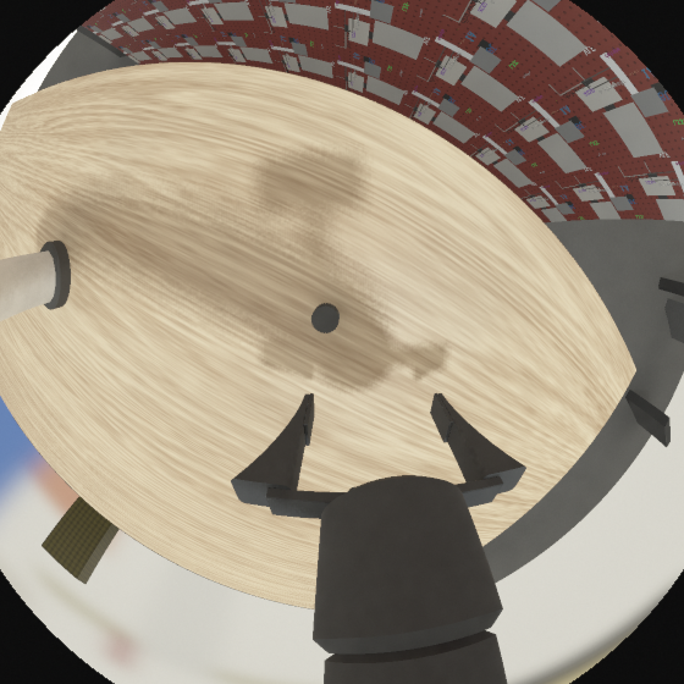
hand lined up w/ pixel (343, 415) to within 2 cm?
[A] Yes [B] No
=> B
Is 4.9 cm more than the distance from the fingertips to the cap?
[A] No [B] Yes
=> A
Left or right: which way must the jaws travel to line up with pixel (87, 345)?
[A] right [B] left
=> B
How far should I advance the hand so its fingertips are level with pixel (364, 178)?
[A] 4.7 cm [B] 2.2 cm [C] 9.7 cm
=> A
